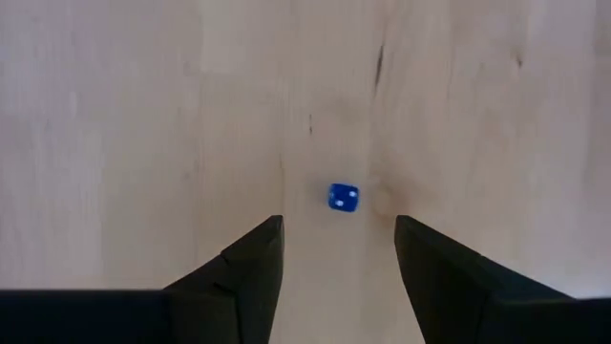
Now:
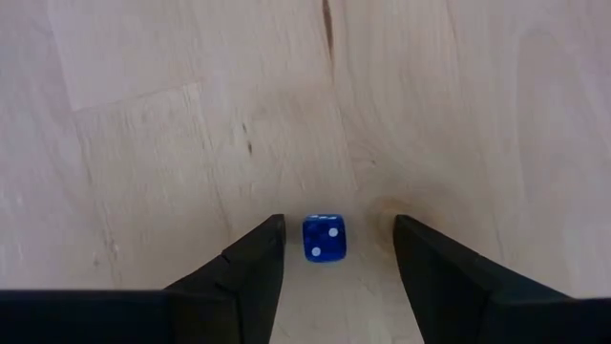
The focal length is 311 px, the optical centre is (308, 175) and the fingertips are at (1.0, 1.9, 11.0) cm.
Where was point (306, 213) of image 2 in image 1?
[333, 181]
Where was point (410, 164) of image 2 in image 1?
[402, 168]
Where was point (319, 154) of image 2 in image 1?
[352, 147]
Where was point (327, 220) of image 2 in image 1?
[348, 186]
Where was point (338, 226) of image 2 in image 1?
[355, 191]
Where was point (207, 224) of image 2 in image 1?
[270, 171]
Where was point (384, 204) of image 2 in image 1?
[381, 188]
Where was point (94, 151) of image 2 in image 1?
[209, 105]
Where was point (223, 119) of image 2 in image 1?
[299, 108]
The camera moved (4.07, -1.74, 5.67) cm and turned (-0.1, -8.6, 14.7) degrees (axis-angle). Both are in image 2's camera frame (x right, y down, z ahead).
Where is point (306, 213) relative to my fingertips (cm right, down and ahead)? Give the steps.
Same point in image 1: (333, 181)
Lens distortion: small
Corrected for the turn = (333, 181) rotated by (0.1, 8.6, -14.7) degrees = (381, 168)
Parallax in x = 381 - 306 = 75 px
Pixels from centre = 381 - 308 = 73 px
Depth = (focal length * move right - pixels from centre * move ahead) / parallax = (311 * 4.07 - 73 * 5.67) / 75 = (1265.77 - 413.91) / 75 = 851.86 / 75 = 11.4 cm
Right of the camera = (x - centre x) * depth / focal length = (306 - 308) * 11.4 / 311 = -0.1 cm
Down from the camera = (y - centre y) * depth / focal length = (213 - 175) * 11.4 / 311 = 1.4 cm
From the fingertips = (right, down, depth) - fingertips = (-0.1, 1.4, 11.4) - (1.0, 1.9, 11.0) = (-1.1, -0.5, 0.4) cm
Between the fingers? maybe
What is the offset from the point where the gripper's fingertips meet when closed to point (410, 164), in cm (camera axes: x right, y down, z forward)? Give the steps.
Same point in image 1: (402, 168)
Lens distortion: small
Corrected for the turn = (402, 168) rotated by (0.1, 8.6, -14.7) degrees = (450, 136)
Parallax in x = 450 - 410 = 40 px
Pixels from centre = 450 - 308 = 142 px
Depth = (focal length * move right - pixels from centre * move ahead) / parallax = (311 * 4.07 - 142 * 5.67) / 40 = (1265.77 - 805.14) / 40 = 460.63 / 40 = 11.5 cm
Right of the camera = (x - centre x) * depth / focal length = (410 - 308) * 11.5 / 311 = 3.8 cm
Down from the camera = (y - centre y) * depth / focal length = (164 - 175) * 11.5 / 311 = -0.4 cm
From the fingertips = (right, down, depth) - fingertips = (3.8, -0.4, 11.5) - (1.0, 1.9, 11.0) = (2.8, -2.3, 0.5) cm
Between the fingers? no
